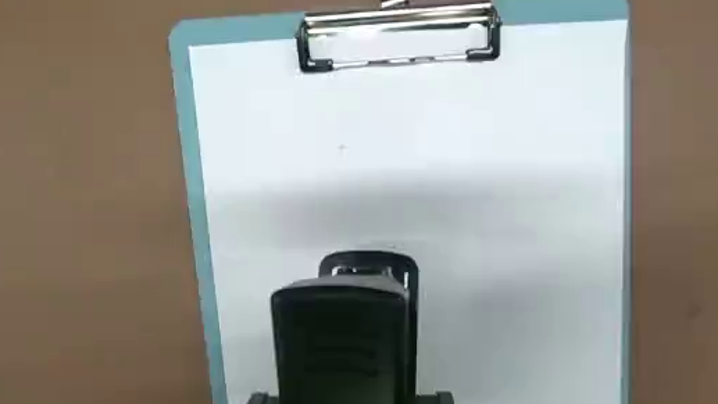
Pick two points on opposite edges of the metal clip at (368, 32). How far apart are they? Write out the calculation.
Physical size ~ 9.6 cm
Edges: (296, 37), (501, 24)
Size in the image = sqrt((501 - 296)**2 + (37 - 24)**2) = 205 px
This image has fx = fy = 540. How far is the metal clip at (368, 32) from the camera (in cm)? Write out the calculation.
Distance from the camera = focal length * physical size / size in the image = 540 * 9.6 / 205 = 25.3 cm
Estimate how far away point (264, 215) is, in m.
0.269
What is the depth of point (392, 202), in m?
0.269
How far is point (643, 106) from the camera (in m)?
0.264
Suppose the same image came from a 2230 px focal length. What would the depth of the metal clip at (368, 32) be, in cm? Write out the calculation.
Distance from the camera = focal length * physical size / size in the image = 2230 * 9.6 / 205 = 104.4 cm
